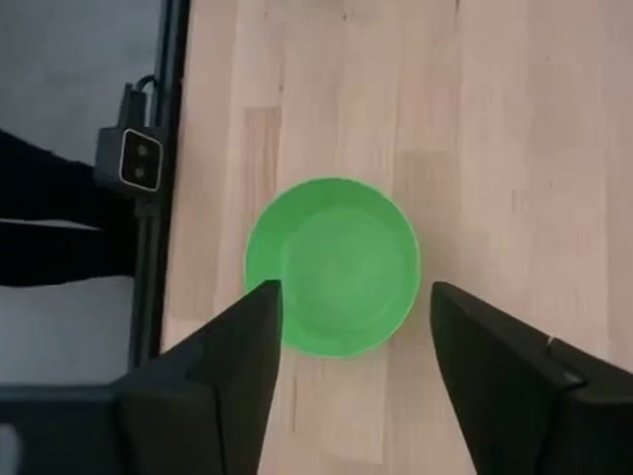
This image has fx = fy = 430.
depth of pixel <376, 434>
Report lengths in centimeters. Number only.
31
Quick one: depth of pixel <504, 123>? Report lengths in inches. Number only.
12
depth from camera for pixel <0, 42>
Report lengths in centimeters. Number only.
157
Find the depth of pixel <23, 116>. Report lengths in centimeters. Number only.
150
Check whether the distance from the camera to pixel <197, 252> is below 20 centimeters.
no
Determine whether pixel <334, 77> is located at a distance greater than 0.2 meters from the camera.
yes
